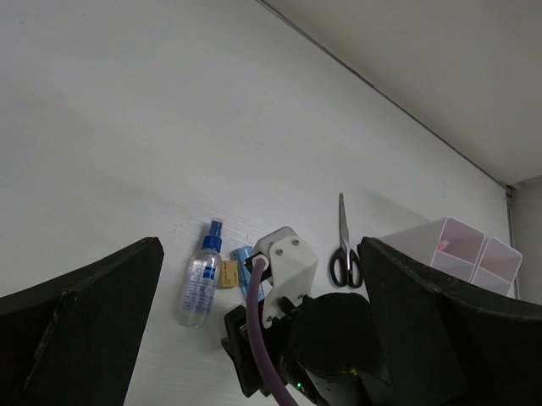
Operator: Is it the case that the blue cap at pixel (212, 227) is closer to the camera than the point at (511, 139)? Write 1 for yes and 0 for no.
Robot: 1
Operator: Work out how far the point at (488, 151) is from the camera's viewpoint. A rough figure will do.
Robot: Around 81 cm.
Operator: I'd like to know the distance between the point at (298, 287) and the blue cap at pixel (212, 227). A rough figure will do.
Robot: About 16 cm, straight-line.
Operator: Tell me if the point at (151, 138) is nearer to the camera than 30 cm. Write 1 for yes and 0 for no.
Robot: 0
